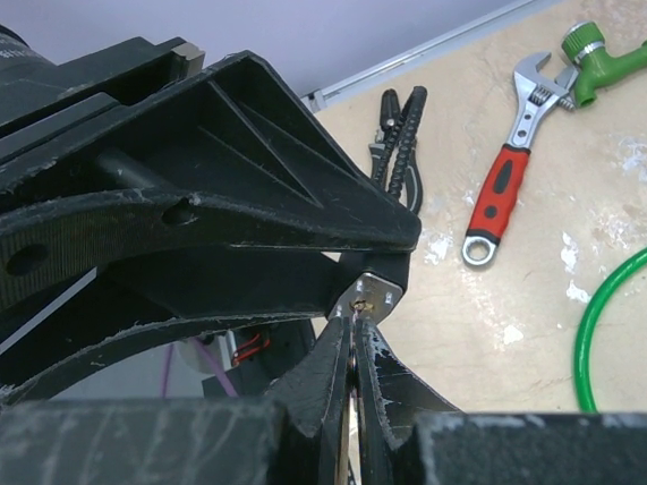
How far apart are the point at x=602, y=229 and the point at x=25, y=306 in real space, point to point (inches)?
18.1 inches
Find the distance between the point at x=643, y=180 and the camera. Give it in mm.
445 millimetres
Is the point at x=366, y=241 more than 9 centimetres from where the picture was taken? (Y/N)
Y
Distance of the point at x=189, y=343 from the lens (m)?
0.539 metres
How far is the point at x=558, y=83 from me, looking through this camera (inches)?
19.7 inches
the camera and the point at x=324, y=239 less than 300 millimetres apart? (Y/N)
Y
